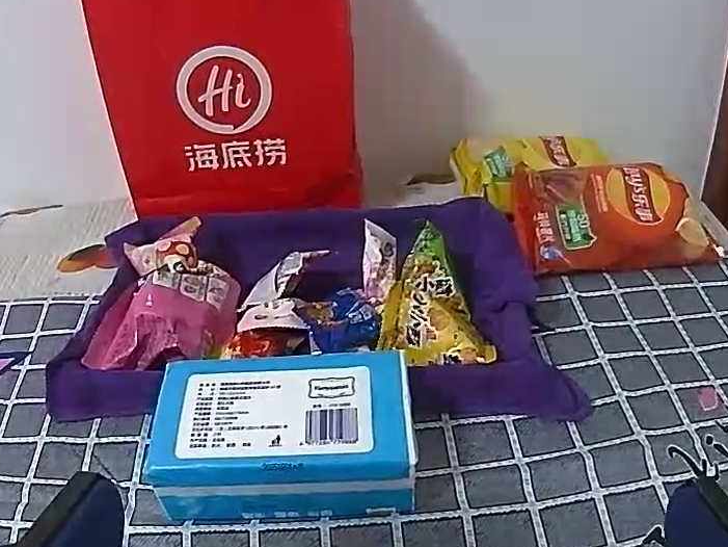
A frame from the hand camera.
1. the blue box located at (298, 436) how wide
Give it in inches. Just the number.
3.9
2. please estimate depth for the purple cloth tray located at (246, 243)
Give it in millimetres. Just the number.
580
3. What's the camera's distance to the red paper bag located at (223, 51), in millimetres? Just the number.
497
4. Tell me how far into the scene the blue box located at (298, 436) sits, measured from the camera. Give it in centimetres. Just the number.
35.4
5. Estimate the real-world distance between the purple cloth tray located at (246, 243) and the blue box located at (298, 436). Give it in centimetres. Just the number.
27.3
